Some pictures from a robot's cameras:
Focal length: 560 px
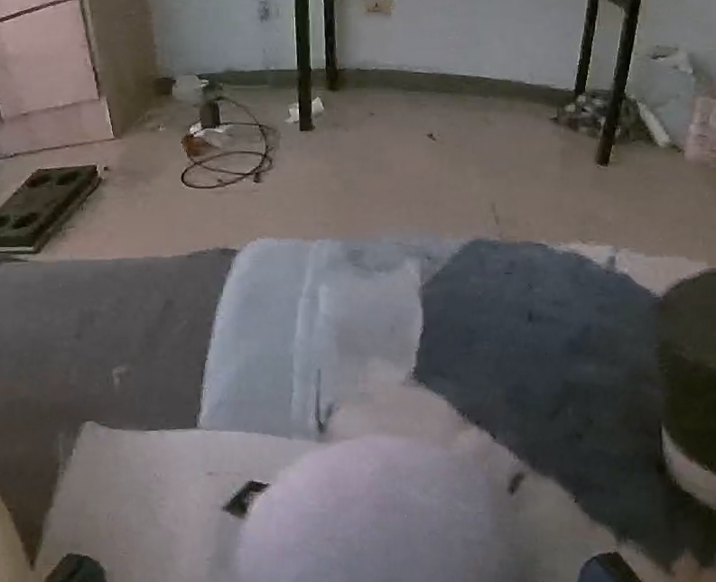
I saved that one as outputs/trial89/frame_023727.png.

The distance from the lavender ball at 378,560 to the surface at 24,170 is 1.82 m.
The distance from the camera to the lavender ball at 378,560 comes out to 0.10 m.
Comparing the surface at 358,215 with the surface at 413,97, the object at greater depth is the surface at 413,97.
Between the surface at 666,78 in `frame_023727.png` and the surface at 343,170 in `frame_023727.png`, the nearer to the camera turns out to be the surface at 343,170 in `frame_023727.png`.
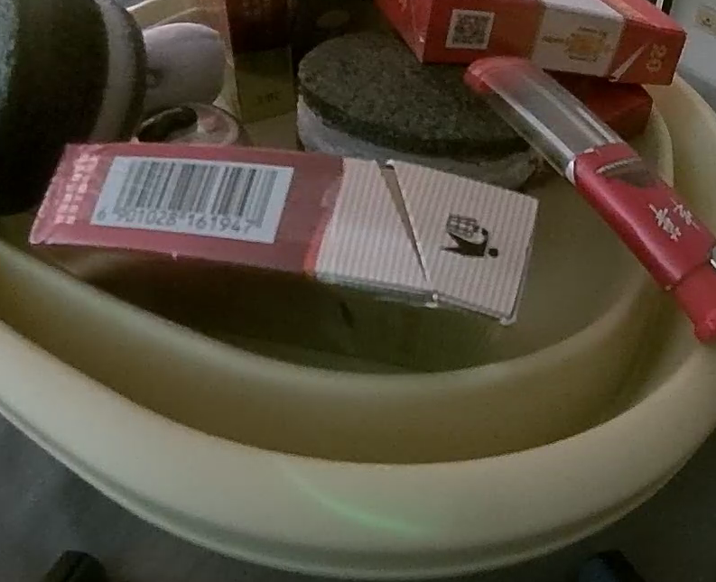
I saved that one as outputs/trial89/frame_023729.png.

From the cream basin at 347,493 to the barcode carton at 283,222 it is 0.05 m.
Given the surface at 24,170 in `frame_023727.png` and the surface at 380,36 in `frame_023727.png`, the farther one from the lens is the surface at 380,36 in `frame_023727.png`.
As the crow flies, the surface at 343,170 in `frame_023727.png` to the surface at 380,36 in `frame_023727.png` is 0.78 m.
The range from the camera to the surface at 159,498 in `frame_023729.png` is 0.07 m.
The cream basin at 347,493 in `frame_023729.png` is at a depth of 0.07 m.
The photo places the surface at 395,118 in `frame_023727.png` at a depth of 1.72 m.
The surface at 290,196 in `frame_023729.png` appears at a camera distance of 0.09 m.
